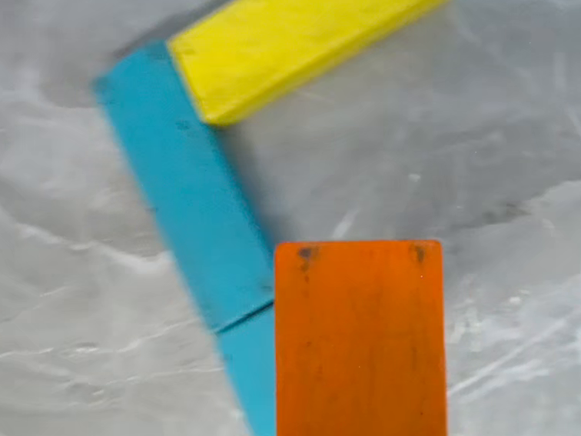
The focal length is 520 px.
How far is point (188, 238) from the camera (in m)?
0.168
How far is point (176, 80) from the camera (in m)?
0.170
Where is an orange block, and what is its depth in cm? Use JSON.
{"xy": [360, 295], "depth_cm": 8.5}
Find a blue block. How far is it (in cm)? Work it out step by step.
Pixel: (211, 231)
Edge pixels: (128, 56), (252, 314)
Apparent size = √((252 − 128)² + (314 − 56)²) = 286 px
Actual size ≈ 9.0 cm
Depth = focal length × actual size / apparent size = 520 × 9.0 / 286 = 16.4 cm
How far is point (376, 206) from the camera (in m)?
0.177
